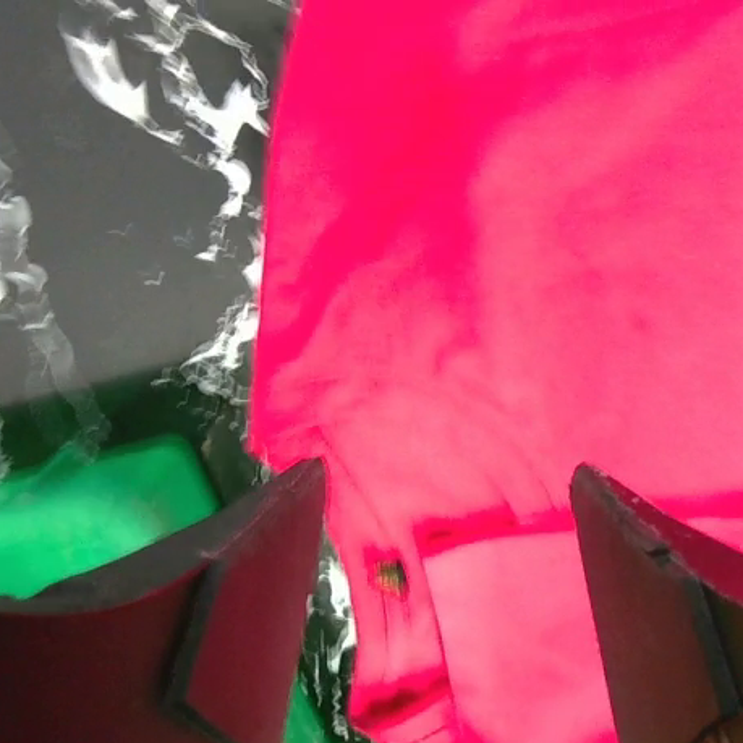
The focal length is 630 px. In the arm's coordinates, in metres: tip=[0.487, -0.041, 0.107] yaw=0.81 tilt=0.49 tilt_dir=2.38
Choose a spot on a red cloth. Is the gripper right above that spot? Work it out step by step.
Red cloth: pixel (651, 242)
Going straight down, the gripper lands at: (451, 362)
Error right in the image ≈ 0.066 m
Error up in the image ≈ 0.045 m
Image right, in the arm's axes = (cos(yaw), sin(yaw)) = (cos(0.81), sin(0.81)) = (0.689, 0.724)
Image up, in the arm's axes = (-sin(yaw), cos(yaw)) = (-0.724, 0.689)
Move = error right × image right + error up × image up = 0.066 × (0.689, 0.724) + 0.045 × (-0.724, 0.689) = (0.013, 0.079) m
New position = tip + move = (0.487, -0.041) + (0.013, 0.079) = (0.500, 0.038) m
Distance to move = √(0.013² + 0.079²) = 0.080 m
Lined up (within 0.02 m)? 0.080 ≥ 0.02, so no
